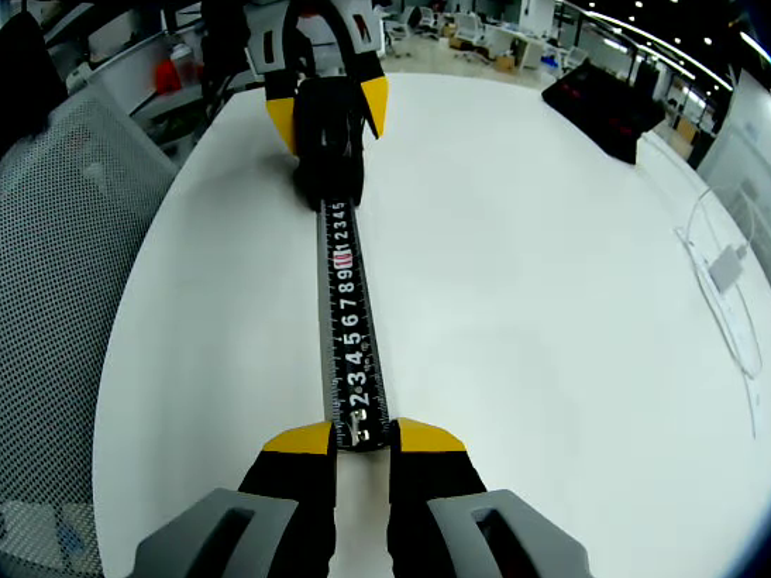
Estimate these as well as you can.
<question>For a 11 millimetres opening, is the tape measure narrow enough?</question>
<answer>No</answer>
